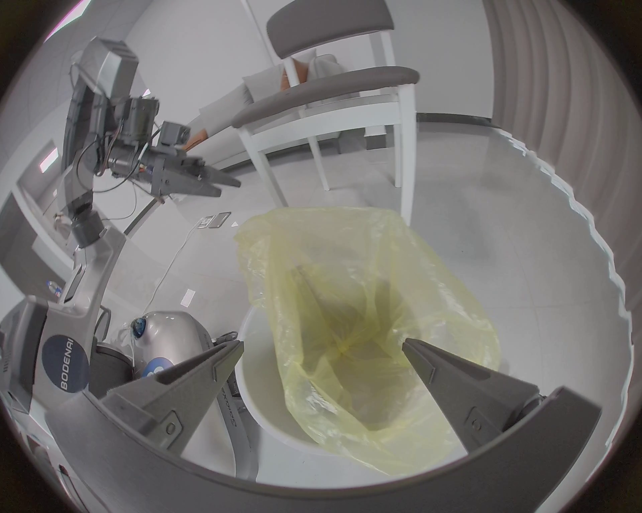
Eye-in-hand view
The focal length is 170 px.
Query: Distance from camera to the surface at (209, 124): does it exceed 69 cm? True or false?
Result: true
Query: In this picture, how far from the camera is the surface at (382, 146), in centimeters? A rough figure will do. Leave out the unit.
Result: 98
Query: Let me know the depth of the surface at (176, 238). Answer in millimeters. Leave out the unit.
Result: 984
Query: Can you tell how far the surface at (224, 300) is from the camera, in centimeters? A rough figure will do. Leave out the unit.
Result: 56
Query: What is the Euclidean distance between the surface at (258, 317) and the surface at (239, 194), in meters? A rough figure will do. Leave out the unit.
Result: 1.12
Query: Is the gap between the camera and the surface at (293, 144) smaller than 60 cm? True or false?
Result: false
